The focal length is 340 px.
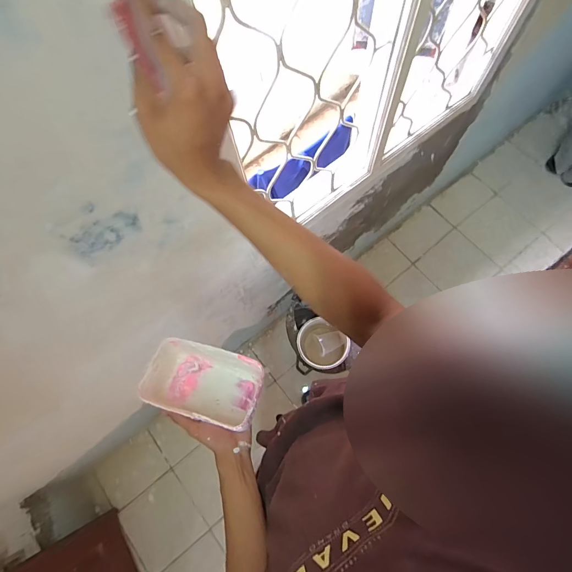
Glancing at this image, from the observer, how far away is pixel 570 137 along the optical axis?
1.650 meters

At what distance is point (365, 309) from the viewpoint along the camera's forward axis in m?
0.379

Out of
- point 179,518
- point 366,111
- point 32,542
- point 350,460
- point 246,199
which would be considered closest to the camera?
point 246,199

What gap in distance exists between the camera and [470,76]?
3.322ft

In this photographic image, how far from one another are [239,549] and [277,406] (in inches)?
41.68

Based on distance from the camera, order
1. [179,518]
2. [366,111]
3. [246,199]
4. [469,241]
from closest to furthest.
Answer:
[246,199] < [366,111] < [179,518] < [469,241]

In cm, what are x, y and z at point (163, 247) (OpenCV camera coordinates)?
(-23.3, -7.3, 63.8)

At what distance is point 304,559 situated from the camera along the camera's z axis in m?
0.286

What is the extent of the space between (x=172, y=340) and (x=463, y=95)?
1.136 m

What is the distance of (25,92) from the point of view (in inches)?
12.13

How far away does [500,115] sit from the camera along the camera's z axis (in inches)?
61.43

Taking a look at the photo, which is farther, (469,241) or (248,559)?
(469,241)

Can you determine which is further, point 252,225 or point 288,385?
point 288,385

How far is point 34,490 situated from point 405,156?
1714mm

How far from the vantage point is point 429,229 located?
174.6 centimetres

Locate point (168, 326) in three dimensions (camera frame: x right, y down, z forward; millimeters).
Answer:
(-322, 112, 920)

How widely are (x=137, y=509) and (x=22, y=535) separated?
16.79 inches

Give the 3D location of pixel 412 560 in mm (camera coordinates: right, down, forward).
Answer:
(81, 177, 217)

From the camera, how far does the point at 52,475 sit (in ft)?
4.107

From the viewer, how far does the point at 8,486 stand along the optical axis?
42.63 inches

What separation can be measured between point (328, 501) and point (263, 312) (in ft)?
3.483

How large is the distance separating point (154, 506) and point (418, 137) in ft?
5.895
